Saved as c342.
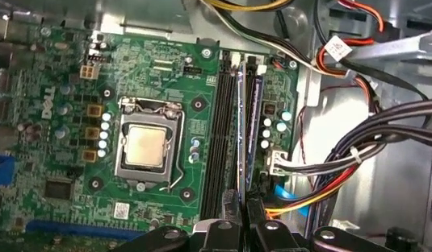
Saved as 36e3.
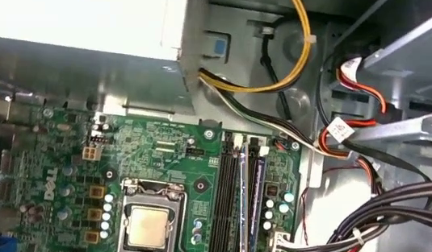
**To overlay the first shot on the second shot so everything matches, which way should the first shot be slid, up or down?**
down

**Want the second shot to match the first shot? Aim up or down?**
down

